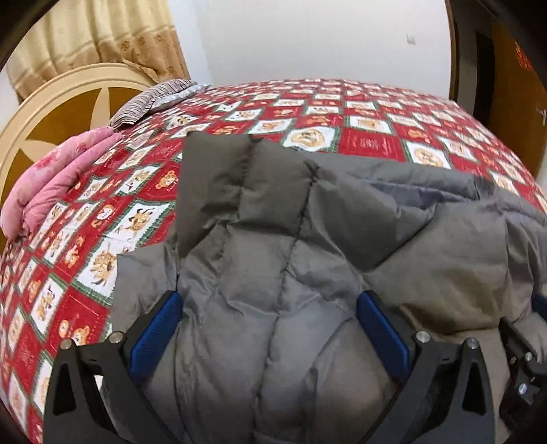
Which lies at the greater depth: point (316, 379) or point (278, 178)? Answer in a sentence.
Of the two, point (316, 379) and point (278, 178), the farther is point (278, 178).
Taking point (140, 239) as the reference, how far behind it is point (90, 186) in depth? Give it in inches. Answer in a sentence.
The front-to-back separation from point (140, 239) back to point (90, 186) is 6 in.
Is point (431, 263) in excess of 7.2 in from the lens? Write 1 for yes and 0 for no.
0
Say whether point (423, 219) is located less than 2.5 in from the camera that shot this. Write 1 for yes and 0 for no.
0
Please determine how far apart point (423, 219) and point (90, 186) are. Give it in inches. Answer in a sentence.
The straight-line distance between point (423, 219) and point (90, 186) is 23 in.
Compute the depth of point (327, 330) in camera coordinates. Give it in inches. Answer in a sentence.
Measured from the camera, point (327, 330) is 3 in away.
